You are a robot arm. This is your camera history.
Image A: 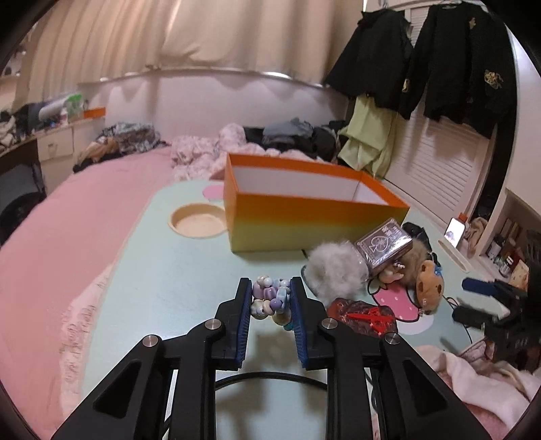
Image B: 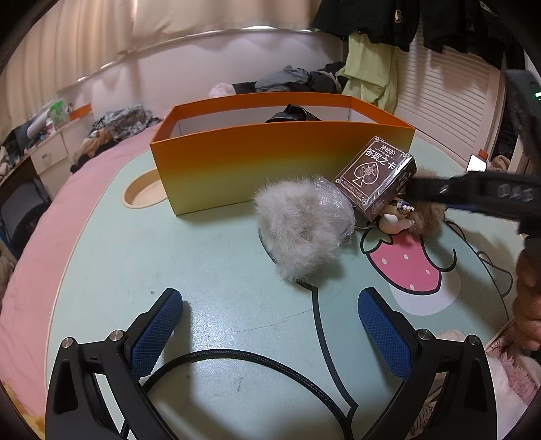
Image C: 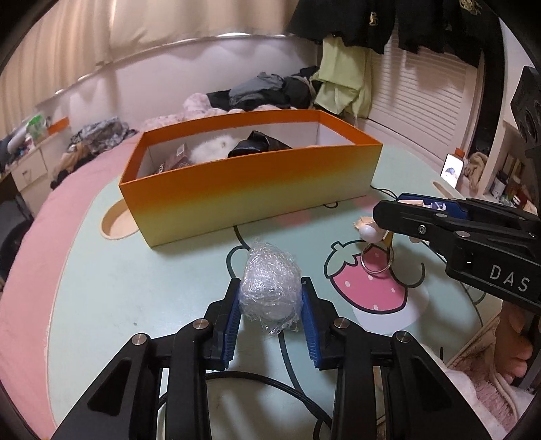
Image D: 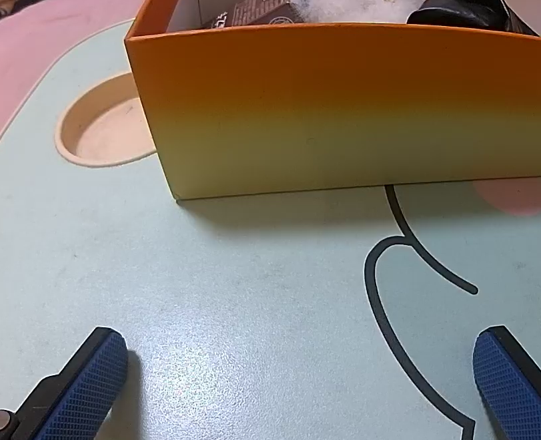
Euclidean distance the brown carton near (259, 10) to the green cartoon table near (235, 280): 12 cm
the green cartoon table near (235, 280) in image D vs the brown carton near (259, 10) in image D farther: the brown carton
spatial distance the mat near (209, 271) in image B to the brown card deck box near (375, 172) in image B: 13 cm
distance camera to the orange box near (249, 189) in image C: 16 cm
